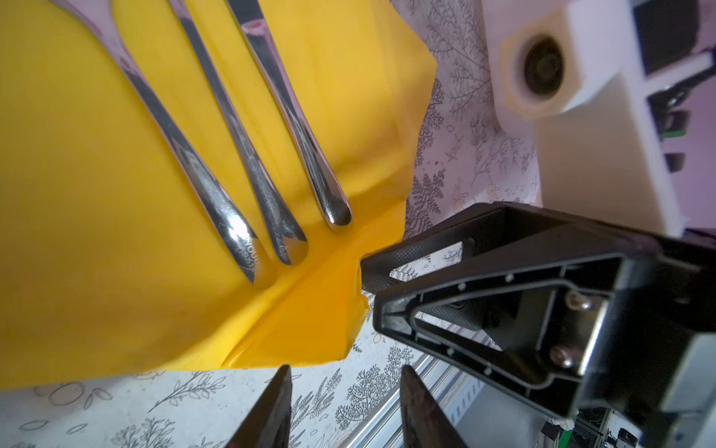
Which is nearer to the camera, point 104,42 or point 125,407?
point 104,42

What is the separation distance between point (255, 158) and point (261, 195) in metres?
0.02

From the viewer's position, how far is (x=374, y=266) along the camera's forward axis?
0.13m

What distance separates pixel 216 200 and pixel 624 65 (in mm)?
149

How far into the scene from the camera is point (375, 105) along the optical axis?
5.73 inches

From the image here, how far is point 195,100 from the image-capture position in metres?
0.10

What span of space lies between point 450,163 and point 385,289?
0.14 meters

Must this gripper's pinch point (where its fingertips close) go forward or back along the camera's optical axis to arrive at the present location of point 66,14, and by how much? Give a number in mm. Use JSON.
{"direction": "back", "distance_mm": 19}

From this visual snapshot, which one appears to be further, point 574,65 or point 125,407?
point 125,407

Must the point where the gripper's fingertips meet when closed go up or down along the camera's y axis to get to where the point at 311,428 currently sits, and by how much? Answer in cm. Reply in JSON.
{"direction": "down", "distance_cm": 7.0}

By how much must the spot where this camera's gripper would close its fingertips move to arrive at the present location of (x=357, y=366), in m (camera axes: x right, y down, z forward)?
(0.008, 0.038, 0.088)

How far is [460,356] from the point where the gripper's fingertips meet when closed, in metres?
0.05

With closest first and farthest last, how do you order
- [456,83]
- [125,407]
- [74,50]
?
[74,50]
[125,407]
[456,83]

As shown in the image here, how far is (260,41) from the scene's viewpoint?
10.5cm

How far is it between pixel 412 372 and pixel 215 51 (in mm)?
134

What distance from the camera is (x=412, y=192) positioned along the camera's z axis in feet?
0.60

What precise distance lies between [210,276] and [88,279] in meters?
0.04

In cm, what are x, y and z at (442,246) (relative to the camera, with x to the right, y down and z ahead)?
(4.9, 0.6, 12.8)

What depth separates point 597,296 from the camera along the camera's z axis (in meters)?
0.08

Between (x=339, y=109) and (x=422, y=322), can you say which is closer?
(x=422, y=322)

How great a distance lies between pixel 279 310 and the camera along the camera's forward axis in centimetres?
13.0

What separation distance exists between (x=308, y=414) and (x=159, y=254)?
5.14 inches

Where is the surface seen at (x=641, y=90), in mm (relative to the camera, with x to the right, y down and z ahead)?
(94, -43, 80)

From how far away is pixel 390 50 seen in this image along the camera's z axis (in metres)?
0.14

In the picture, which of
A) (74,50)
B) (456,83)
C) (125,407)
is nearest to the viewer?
(74,50)

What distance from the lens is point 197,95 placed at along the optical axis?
9.7 cm

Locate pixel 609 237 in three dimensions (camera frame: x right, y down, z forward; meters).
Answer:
(0.085, 0.001, 0.081)
